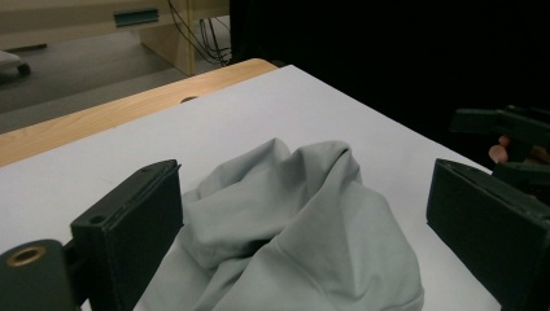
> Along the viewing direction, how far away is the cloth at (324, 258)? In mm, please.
205 millimeters
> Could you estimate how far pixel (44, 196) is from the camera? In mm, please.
308 millimeters
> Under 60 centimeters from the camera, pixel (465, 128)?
Yes
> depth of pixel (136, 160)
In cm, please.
37 centimeters
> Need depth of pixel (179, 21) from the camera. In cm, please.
148 centimeters
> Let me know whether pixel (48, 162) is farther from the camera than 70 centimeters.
No
